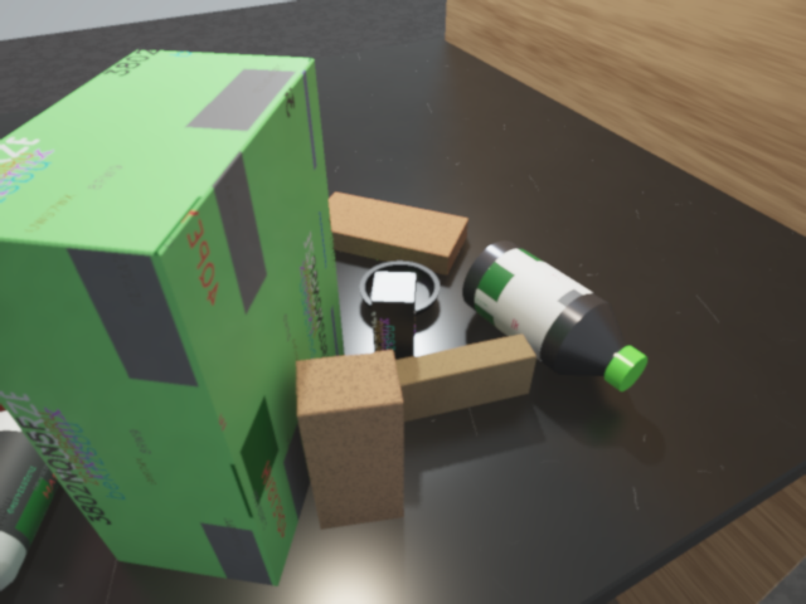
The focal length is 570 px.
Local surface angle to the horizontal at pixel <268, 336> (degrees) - 90°
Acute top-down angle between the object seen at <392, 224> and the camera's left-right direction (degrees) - 21°
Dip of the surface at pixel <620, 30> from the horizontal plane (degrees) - 90°
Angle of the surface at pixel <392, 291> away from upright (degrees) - 90°
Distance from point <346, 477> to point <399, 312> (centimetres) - 11.5 cm
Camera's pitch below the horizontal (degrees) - 42°
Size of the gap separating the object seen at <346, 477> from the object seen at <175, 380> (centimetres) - 0.4 cm
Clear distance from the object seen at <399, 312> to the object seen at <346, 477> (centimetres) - 6.8 cm
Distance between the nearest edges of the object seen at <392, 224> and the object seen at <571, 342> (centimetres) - 5.1 cm
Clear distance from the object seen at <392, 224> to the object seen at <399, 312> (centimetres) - 11.1 cm
